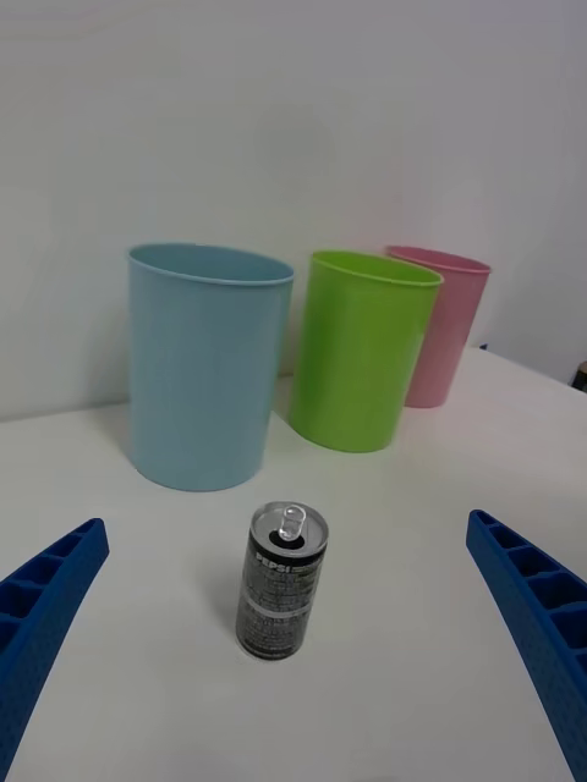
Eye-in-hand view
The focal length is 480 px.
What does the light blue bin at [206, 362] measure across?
Somewhere near 14.3 cm.

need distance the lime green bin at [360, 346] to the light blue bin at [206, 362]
They're about 19.5 cm apart.

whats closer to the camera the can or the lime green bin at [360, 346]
The can, by the look of it.

